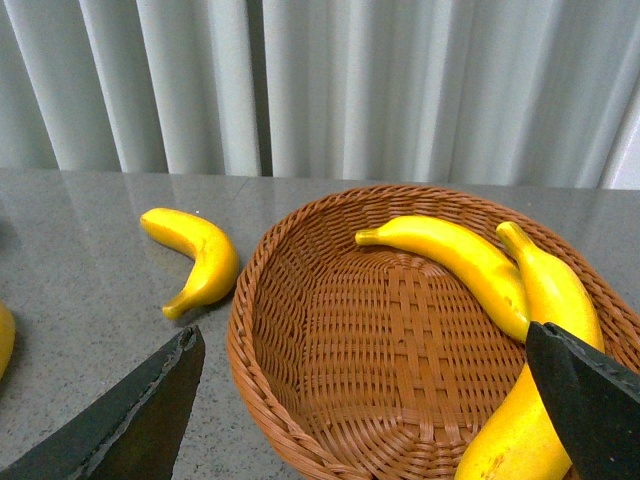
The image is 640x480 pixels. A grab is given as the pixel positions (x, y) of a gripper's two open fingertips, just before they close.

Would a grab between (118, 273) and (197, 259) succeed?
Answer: No

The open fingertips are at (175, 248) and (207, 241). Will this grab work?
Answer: No

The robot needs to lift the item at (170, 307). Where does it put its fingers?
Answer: [[173, 267], [250, 250]]

